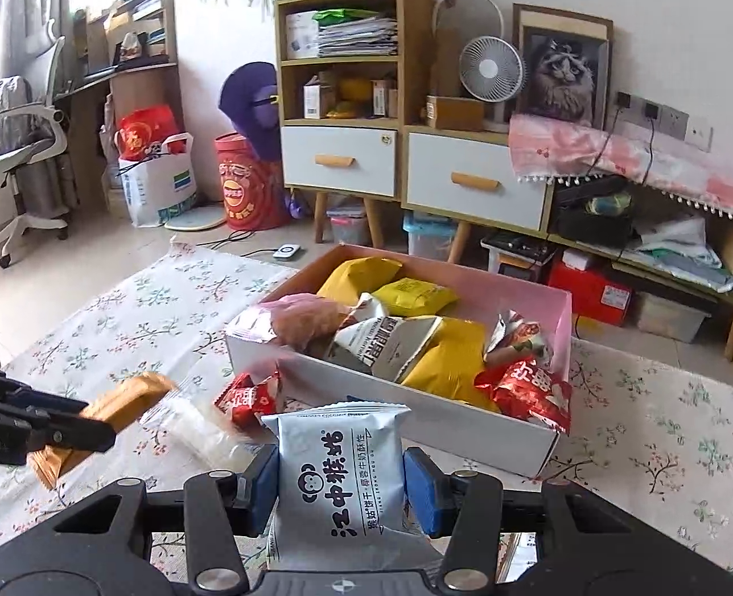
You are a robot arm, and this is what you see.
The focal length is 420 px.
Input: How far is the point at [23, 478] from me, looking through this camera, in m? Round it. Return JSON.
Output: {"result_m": 0.23}
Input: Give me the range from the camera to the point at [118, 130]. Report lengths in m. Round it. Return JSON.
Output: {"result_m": 1.48}
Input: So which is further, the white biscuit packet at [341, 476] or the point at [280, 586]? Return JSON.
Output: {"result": "white biscuit packet at [341, 476]"}
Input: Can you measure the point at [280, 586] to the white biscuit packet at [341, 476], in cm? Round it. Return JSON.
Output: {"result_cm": 7}
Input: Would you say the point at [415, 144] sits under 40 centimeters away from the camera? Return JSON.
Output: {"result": false}
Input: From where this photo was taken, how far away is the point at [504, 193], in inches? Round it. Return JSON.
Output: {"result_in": 39}
